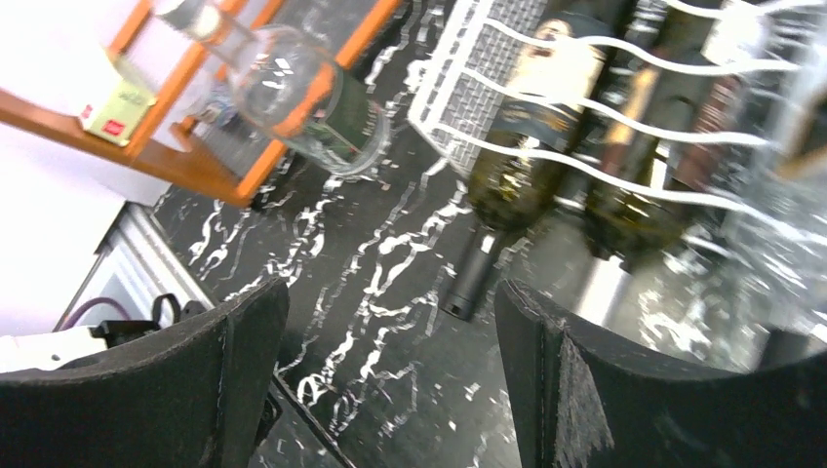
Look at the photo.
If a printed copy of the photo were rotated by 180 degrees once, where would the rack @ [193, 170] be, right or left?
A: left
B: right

B

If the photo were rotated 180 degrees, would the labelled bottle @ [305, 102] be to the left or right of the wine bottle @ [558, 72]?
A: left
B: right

B

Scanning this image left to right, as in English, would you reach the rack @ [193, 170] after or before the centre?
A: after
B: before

B

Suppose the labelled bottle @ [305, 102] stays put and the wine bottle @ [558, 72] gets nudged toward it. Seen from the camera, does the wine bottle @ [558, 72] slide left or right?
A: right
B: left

B

